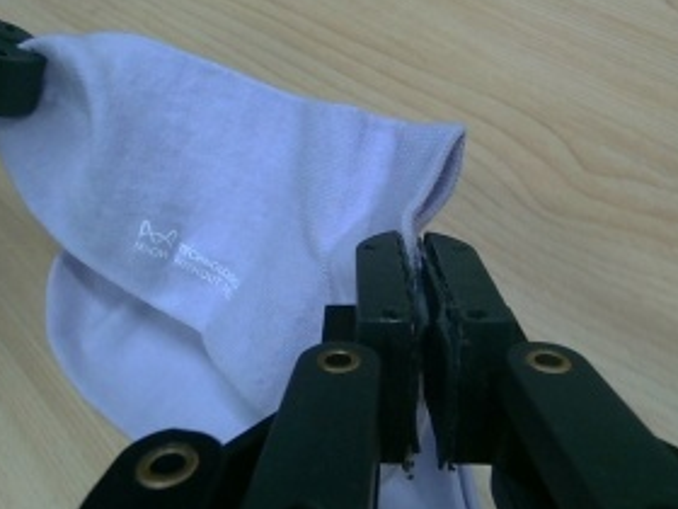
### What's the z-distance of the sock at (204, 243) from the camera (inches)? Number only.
6.4

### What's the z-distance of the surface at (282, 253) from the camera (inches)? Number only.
5.5

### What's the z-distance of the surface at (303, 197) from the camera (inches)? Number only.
5.4

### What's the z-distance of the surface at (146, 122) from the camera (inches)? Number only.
6.5

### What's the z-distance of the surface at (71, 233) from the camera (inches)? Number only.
6.9

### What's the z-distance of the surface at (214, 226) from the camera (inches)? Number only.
6.4

